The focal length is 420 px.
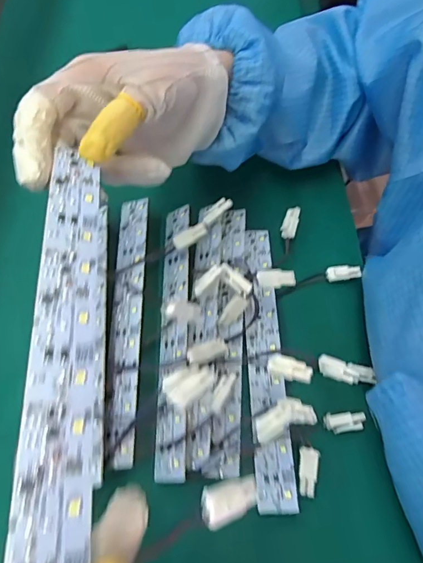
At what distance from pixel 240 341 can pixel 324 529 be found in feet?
0.415

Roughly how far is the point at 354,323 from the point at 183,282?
14.8cm

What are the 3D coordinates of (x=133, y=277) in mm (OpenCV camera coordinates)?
(-60, -6, 319)

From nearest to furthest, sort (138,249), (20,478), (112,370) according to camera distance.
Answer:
(20,478) < (112,370) < (138,249)

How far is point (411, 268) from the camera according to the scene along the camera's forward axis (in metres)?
0.249

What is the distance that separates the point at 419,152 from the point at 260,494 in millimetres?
259

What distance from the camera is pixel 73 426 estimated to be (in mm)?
153

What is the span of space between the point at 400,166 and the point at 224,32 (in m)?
0.170

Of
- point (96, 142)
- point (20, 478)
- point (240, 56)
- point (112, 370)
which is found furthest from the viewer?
point (112, 370)

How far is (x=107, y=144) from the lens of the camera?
0.209 metres

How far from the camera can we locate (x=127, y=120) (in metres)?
0.208

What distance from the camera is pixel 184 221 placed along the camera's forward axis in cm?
33.9

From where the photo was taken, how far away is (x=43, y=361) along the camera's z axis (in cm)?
15.9

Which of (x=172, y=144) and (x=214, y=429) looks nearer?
(x=172, y=144)

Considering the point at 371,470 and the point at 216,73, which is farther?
the point at 371,470

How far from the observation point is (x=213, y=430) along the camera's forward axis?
0.287 metres

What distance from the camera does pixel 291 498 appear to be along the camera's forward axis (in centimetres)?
27.7

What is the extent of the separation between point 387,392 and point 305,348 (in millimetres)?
125

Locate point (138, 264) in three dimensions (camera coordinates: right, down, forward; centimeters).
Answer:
(-5.6, -1.6, 32.2)

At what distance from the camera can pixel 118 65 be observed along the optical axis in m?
0.216

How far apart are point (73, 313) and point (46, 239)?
0.037 metres

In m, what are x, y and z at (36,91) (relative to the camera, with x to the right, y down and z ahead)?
(-0.092, -0.101, 0.208)

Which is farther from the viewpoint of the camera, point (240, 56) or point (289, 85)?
point (289, 85)
